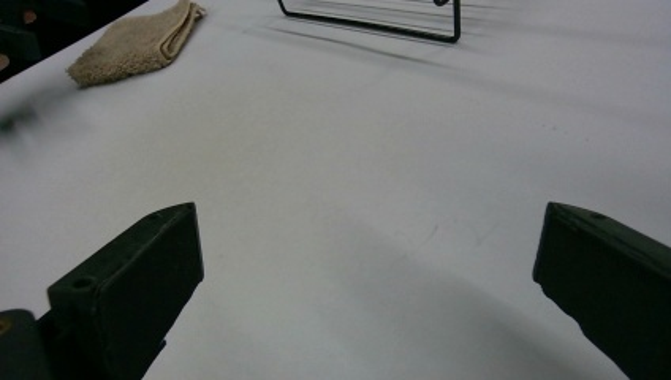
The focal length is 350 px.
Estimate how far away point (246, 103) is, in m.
0.27
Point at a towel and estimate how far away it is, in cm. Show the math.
Pixel: (135, 41)
Opposite edges: (70, 65), (194, 27)
Span in pixels = sqrt((194 - 70)^2 + (65 - 27)^2) = 130 px
Actual span ≈ 15.3 cm
Distance = focal length * actual span / span in pixels = 350 * 15.3 / 130 = 41.2 cm
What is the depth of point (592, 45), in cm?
19.8
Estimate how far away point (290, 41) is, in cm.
31.3
